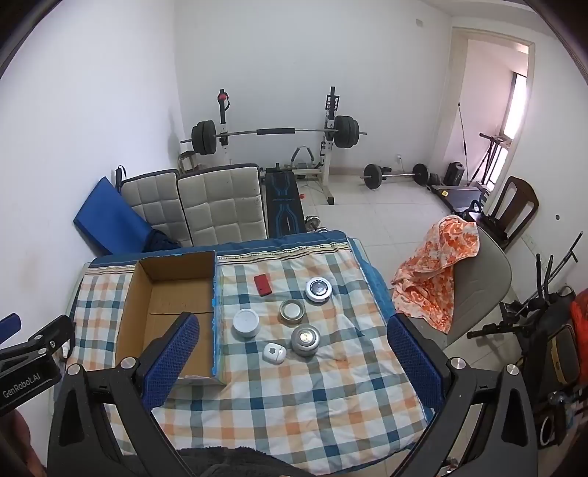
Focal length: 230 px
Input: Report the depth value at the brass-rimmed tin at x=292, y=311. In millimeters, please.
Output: It's 592 mm away.
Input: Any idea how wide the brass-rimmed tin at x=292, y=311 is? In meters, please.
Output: Maybe 0.067 m.
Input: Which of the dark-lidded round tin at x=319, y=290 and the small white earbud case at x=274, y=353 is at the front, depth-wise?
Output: The small white earbud case, by the look of it.
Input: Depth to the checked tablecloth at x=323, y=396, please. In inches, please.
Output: Maybe 17.2 in.
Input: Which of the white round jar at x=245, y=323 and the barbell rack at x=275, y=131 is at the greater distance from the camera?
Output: That's the barbell rack.
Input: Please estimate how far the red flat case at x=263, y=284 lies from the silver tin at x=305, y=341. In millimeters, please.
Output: Approximately 224 mm.
